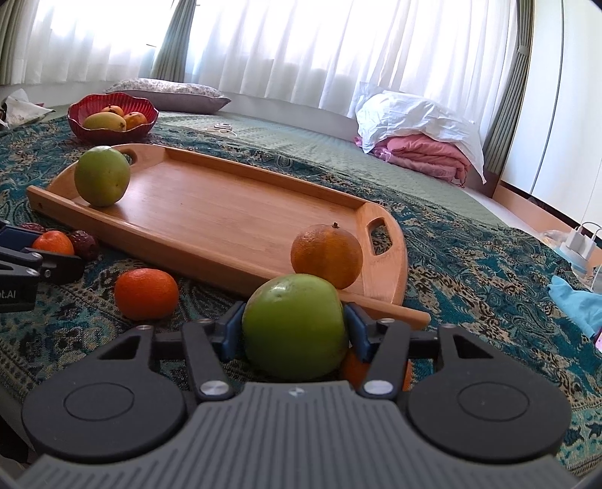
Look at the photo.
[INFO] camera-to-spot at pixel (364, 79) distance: 58.2 inches
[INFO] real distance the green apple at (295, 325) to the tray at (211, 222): 7.0 inches
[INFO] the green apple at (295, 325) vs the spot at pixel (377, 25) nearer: the green apple at (295, 325)
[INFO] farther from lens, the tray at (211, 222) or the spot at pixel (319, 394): the tray at (211, 222)
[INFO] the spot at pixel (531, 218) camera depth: 40.0 inches
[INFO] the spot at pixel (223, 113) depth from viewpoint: 61.5 inches
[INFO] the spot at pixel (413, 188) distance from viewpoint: 31.9 inches
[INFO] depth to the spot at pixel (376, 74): 57.2 inches
